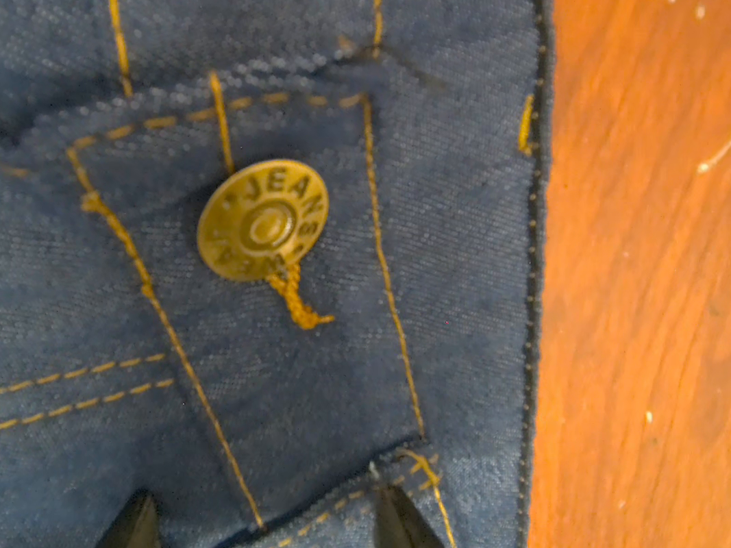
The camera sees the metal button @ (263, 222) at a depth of 7 cm.
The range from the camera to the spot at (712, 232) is 12 cm.
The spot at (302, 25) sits 7 cm from the camera.
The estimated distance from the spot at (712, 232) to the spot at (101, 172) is 13 cm.
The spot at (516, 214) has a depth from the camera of 10 cm.
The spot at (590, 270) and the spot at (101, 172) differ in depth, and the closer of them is the spot at (101, 172).
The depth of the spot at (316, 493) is 10 cm.
